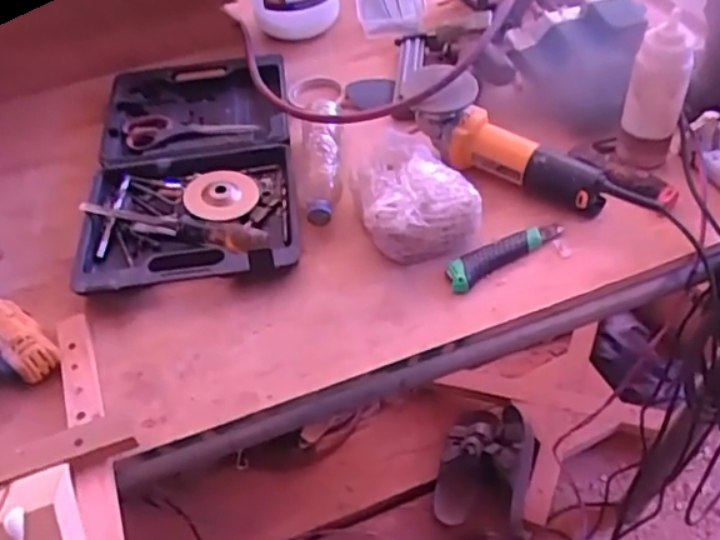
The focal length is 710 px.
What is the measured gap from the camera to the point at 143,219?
88.9cm

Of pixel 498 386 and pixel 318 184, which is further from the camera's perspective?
pixel 498 386

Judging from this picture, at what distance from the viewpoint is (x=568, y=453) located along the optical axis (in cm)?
144.1

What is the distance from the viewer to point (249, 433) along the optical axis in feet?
2.460

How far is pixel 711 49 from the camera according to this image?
99.6 centimetres

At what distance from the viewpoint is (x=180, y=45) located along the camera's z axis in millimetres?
1399

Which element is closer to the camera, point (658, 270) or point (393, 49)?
point (658, 270)

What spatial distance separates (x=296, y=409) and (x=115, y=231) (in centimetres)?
32.5

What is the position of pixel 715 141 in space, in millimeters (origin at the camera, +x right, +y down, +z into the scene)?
(476, -172, 947)

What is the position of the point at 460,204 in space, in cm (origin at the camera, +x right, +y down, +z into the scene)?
(11.7, -7.6, 82.4)

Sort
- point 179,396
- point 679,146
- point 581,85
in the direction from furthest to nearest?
point 581,85 → point 679,146 → point 179,396

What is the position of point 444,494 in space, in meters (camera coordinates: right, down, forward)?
(0.168, 0.446, 1.404)

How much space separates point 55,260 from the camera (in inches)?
33.97

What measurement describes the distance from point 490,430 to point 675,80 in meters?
0.790

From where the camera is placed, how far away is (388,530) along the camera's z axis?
1370 mm

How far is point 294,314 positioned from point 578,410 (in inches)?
34.16

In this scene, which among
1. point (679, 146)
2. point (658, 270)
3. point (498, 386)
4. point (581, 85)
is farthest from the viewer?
point (498, 386)

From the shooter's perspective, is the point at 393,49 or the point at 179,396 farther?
the point at 393,49

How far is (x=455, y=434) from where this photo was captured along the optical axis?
4.826ft

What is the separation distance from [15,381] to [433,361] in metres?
0.445

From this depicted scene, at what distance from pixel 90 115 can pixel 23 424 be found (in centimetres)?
46.2

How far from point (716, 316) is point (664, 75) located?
0.317 metres

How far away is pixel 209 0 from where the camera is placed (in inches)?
47.76
